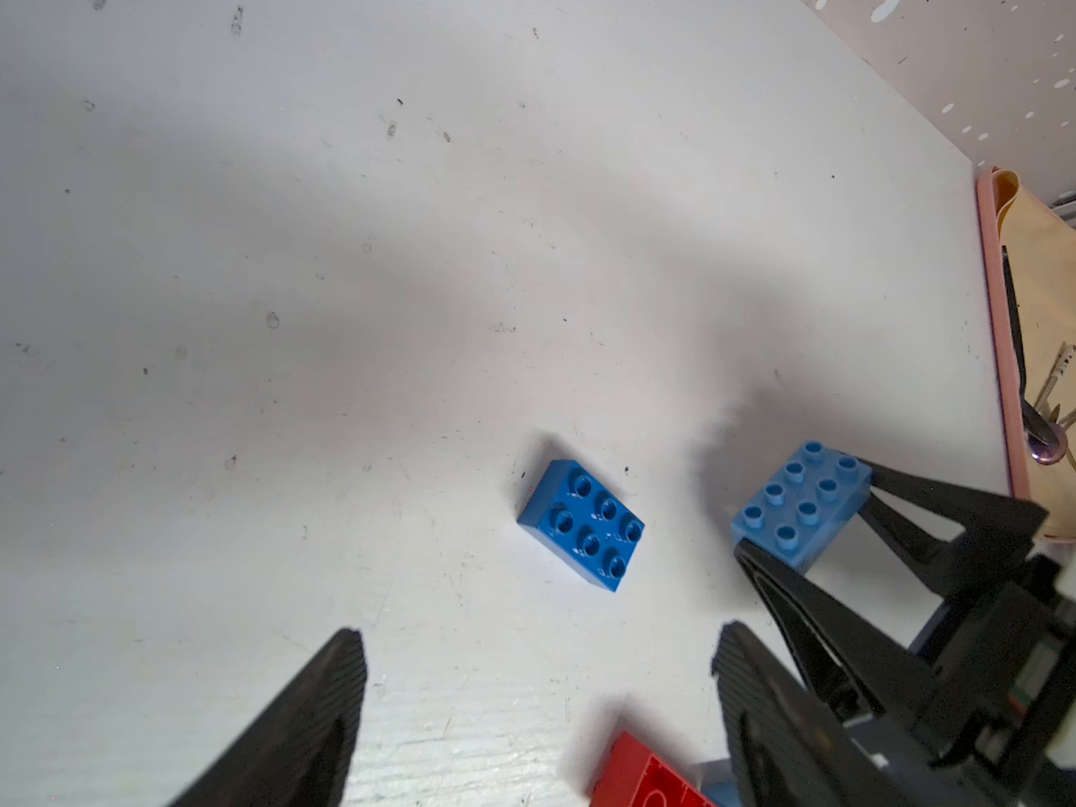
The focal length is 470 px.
Length of the blue lego brick at 573,517 (longest side), in millimetres? Use a full sentence.

Based on the photo, the length of the blue lego brick at 573,517 is estimated at 51 millimeters.

Does the width of the blue lego brick at 573,517 exceed 70 millimeters?

No.

